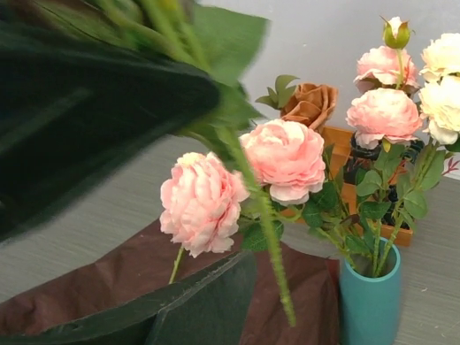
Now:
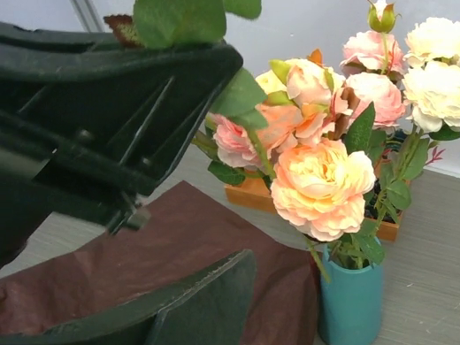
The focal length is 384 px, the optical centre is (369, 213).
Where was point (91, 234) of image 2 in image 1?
[113, 243]
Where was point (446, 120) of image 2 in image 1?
out of view
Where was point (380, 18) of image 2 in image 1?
[396, 35]
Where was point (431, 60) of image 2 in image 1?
[446, 75]
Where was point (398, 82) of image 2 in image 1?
[412, 95]
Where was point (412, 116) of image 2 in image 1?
[428, 129]
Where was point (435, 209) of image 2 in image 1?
[447, 214]
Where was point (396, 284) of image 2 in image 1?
[411, 289]
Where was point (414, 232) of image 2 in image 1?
[427, 237]
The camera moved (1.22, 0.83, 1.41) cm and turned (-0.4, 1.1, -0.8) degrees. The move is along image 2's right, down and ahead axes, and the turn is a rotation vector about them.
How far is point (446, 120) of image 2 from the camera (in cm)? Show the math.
Match in image 1: out of view, so can't triangulate
Depth ≈ 36.3 cm
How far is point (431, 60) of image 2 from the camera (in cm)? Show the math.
Match in image 1: (446, 75)
Lens distortion: small
With the camera's turn undone = (446, 75) rotated by (0.4, -1.1, 0.8) degrees = (440, 74)
Parallax in y = 74 - 60 = 14 px
Pixels from centre = 74 - 213 = -139 px
Depth = (focal length * move down - pixels from centre * move ahead) / parallax = (384 * 0.83 - (-139) * 1.41) / 14 = (318.72 - (-195.99)) / 14 = 514.71 / 14 = 36.8 cm
